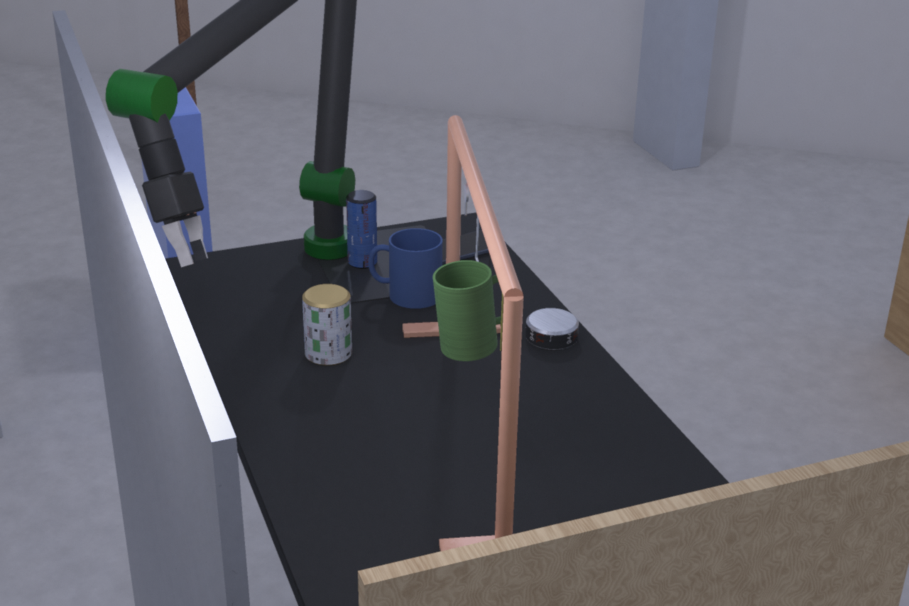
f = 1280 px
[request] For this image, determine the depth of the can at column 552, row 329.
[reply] 2.05 m
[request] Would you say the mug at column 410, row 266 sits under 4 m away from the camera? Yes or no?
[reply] Yes
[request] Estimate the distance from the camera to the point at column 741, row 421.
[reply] 3.41 m
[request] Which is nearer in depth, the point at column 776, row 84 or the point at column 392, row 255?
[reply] The point at column 392, row 255
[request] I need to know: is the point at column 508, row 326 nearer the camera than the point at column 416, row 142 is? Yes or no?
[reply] Yes
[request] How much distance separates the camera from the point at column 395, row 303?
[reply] 2.18 m
